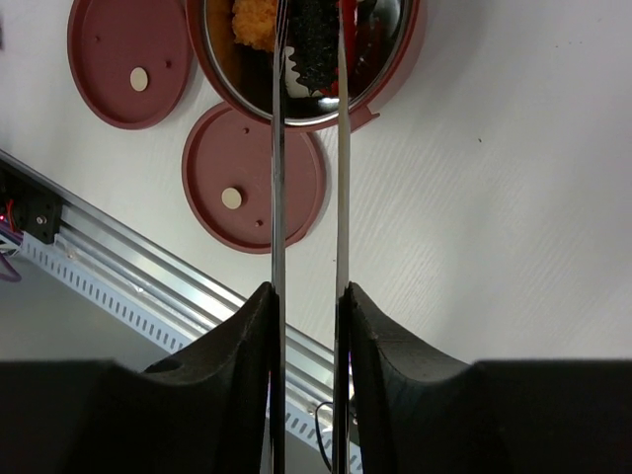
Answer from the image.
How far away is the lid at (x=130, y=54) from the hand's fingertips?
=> 33.8 centimeters
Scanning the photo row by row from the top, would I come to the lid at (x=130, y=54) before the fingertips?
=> yes
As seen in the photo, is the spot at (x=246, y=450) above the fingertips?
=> no
